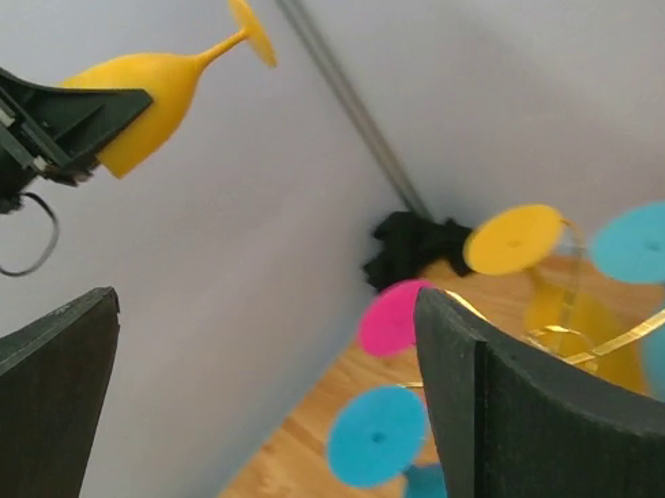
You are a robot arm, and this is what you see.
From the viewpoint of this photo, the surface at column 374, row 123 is 1048 mm away.
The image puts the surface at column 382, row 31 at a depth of 865 mm.
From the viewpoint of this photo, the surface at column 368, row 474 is 373 mm away.
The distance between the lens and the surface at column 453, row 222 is 1114 mm.
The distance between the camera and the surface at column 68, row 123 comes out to 422 mm.
